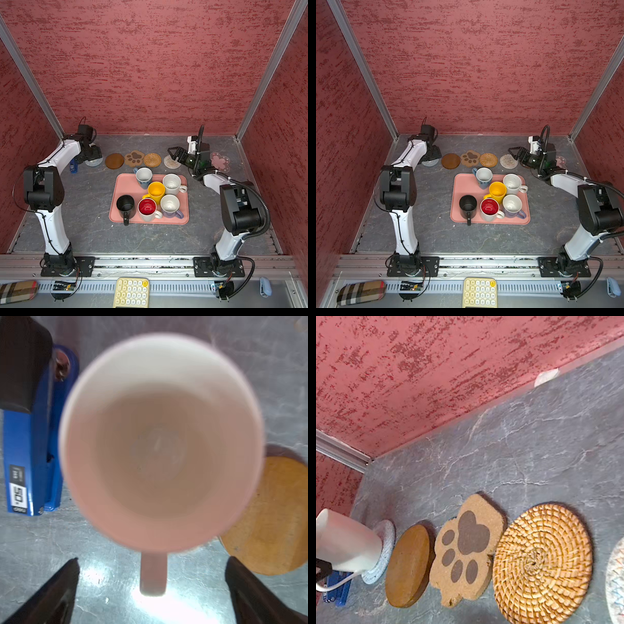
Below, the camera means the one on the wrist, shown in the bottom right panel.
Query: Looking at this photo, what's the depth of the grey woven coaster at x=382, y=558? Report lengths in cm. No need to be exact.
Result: roughly 52cm
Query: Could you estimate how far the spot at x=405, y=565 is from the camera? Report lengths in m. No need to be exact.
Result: roughly 0.44m
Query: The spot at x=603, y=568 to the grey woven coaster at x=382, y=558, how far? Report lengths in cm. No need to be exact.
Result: roughly 37cm
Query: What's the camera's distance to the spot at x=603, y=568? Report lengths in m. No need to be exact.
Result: roughly 0.24m
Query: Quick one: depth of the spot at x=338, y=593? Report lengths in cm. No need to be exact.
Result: roughly 57cm
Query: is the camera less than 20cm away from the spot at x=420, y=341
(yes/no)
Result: no
